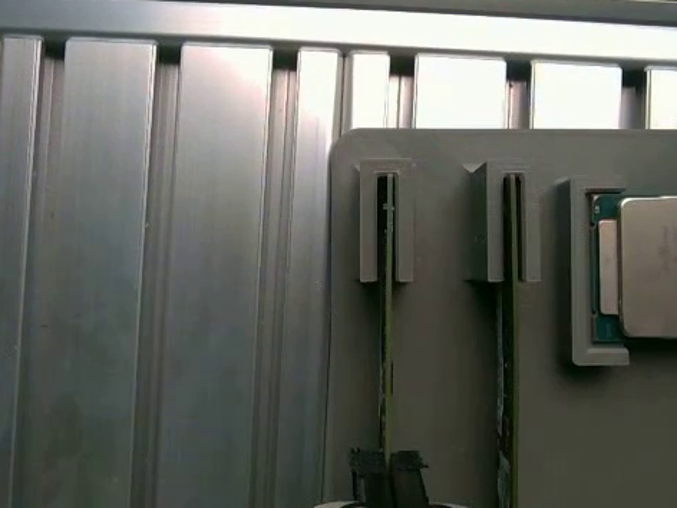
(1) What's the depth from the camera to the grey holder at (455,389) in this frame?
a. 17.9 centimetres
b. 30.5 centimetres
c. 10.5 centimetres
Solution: a
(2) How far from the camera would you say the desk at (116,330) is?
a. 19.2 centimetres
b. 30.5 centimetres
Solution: a
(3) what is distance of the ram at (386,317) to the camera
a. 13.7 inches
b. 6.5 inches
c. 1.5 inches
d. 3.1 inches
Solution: b
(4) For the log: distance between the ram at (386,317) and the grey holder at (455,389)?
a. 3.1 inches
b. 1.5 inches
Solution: b
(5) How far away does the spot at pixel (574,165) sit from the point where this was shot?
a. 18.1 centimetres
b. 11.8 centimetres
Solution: a
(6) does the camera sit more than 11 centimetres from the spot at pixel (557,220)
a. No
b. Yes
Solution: b
